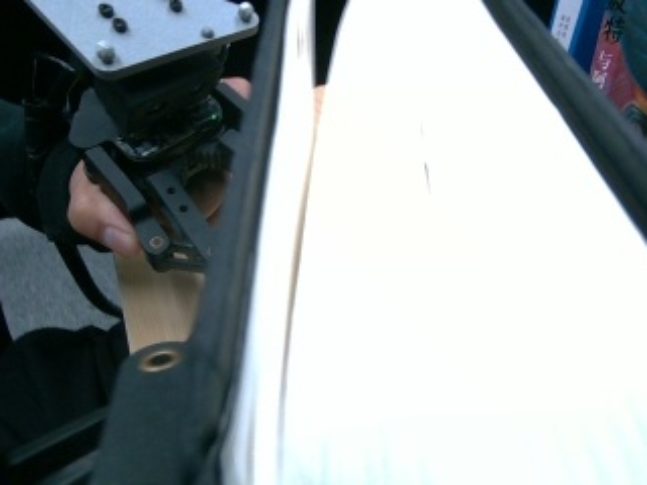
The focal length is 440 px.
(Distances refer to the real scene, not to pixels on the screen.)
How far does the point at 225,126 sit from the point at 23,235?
4.537 feet

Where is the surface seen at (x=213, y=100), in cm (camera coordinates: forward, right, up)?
(21.3, -5.2, 6.8)

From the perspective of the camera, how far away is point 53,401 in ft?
1.028

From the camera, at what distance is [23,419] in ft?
1.005

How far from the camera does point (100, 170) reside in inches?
7.52

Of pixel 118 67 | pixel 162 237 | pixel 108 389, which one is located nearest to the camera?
pixel 118 67

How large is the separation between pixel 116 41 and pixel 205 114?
0.171 ft

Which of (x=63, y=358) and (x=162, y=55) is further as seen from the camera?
(x=63, y=358)

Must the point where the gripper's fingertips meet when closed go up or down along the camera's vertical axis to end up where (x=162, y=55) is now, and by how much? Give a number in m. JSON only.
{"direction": "up", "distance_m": 0.075}

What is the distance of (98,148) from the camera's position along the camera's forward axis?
19.4cm

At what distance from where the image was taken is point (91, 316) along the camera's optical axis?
1091mm

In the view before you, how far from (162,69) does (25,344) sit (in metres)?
0.274

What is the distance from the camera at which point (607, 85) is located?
229 millimetres

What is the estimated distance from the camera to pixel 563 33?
28.4 cm

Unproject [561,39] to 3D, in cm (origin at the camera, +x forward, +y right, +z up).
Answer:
(28.7, 16.3, 13.9)

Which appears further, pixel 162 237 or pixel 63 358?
pixel 63 358

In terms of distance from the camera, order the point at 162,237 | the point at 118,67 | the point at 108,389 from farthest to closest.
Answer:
the point at 108,389 → the point at 162,237 → the point at 118,67

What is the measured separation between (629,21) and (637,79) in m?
0.032

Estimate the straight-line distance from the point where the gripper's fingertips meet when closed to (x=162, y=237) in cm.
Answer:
11.4

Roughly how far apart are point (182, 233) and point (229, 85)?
80mm

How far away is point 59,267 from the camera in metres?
1.223

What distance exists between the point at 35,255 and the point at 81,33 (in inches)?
51.95

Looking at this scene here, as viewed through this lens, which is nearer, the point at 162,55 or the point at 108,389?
the point at 162,55

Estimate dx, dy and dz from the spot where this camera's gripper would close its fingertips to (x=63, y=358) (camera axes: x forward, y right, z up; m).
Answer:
(0.230, -0.210, -0.080)

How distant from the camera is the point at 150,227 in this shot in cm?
18.9

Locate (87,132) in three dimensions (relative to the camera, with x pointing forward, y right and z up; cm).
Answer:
(19.6, -10.0, 4.7)
